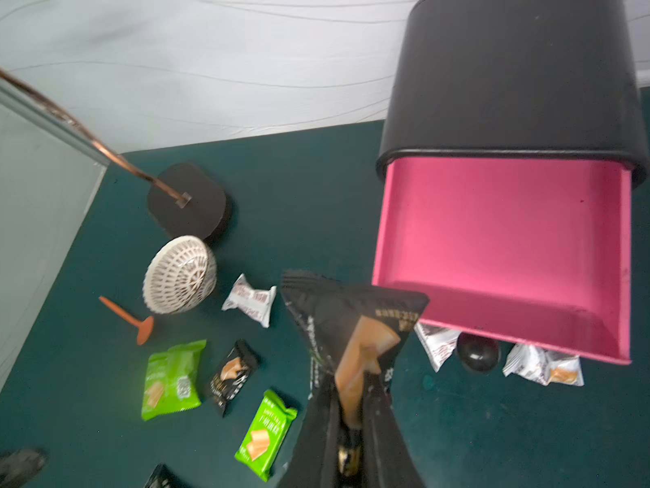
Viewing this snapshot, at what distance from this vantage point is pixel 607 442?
25.2 cm

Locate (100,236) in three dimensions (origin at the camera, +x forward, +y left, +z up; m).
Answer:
(0.617, 0.480, 0.016)

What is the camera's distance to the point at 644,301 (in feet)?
0.922

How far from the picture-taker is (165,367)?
415 mm

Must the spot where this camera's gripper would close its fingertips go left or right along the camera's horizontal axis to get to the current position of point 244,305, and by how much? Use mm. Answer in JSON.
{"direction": "left", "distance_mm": 123}

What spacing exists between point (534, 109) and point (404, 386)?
297 millimetres

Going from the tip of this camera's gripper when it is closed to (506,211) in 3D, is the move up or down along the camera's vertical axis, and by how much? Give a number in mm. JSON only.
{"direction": "up", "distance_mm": 77}

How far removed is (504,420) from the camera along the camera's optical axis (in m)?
0.284

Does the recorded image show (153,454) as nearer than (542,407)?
No

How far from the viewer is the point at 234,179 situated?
1.824ft

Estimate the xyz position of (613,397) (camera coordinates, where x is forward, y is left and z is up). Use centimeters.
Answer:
(26.2, -29.3, -14.6)

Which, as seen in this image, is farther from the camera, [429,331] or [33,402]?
[33,402]

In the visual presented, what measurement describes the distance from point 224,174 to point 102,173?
37.9 cm

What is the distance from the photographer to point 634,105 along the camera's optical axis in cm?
19.6

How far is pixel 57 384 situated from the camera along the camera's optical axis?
49.6 centimetres

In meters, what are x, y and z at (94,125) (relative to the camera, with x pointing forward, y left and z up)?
(0.623, 0.501, 0.242)

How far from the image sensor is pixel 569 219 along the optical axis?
220mm

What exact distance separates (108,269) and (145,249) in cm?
8.5

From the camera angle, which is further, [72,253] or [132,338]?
[72,253]

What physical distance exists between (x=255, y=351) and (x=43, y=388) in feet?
1.326

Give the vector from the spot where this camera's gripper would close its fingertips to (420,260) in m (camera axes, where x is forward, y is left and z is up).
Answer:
(0.161, -0.086, 0.034)

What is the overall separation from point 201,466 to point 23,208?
1.977 ft

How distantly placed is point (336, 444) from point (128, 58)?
2.014ft

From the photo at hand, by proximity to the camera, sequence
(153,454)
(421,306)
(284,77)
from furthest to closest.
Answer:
(284,77) > (153,454) > (421,306)

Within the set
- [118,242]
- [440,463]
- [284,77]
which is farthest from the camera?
[118,242]

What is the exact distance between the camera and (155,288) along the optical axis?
0.430m

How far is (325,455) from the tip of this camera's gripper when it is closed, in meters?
0.038
